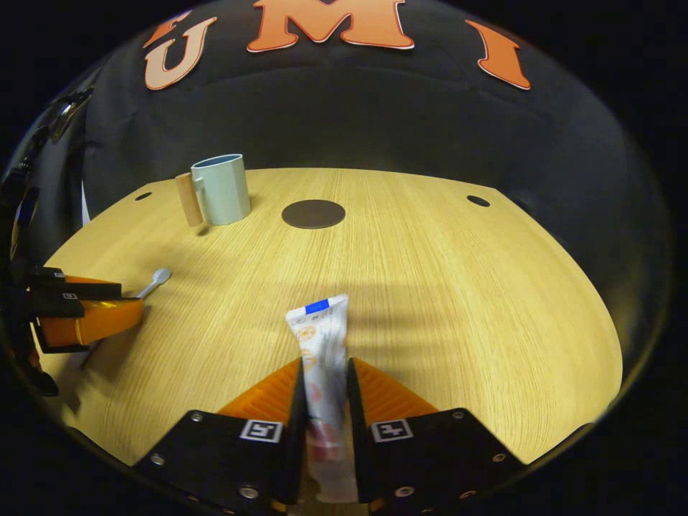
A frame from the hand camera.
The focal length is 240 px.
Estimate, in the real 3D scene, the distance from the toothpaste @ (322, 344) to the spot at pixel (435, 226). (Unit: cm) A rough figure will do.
25 centimeters

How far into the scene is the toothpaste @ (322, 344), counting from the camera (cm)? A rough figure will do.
14 centimeters

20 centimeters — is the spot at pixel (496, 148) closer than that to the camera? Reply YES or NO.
NO

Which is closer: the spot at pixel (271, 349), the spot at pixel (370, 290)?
The spot at pixel (271, 349)

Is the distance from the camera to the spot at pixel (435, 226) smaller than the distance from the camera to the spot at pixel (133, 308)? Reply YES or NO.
NO

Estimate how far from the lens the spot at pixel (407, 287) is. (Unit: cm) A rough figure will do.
21 centimeters

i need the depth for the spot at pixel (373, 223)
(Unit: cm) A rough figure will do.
30 centimeters

